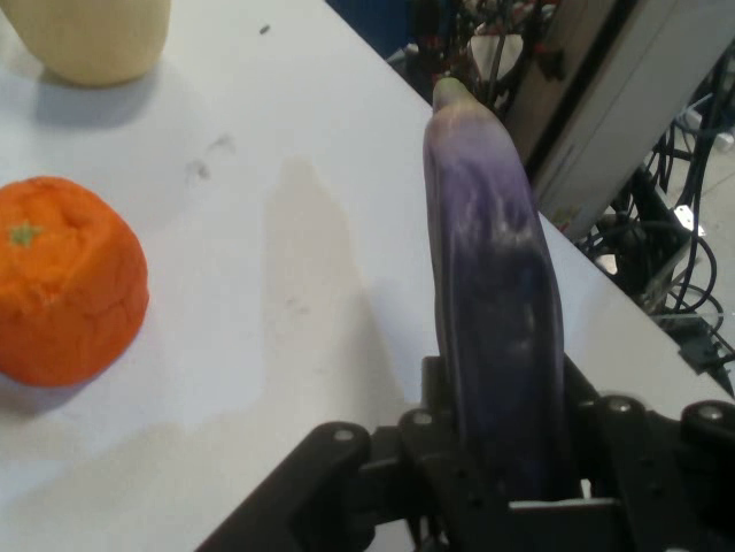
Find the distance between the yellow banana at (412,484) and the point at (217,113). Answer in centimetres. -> not in this picture
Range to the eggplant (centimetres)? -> 15.4
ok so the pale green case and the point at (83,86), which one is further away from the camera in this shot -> not in frame
